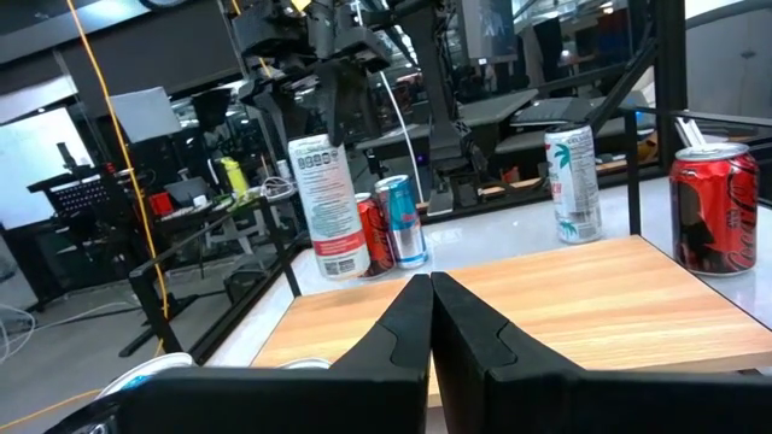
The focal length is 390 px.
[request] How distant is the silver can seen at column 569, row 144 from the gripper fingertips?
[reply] 44.8 centimeters
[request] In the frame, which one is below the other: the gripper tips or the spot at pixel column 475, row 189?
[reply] the gripper tips
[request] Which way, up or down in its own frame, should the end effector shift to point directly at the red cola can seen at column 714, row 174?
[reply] down
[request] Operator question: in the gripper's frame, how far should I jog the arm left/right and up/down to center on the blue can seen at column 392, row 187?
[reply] left by 0.7 centimeters, then down by 8.7 centimeters
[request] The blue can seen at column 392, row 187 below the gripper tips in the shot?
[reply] no
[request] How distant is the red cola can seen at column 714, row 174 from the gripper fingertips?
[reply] 38.4 centimeters
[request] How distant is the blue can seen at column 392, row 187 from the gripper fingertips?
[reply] 44.4 centimeters
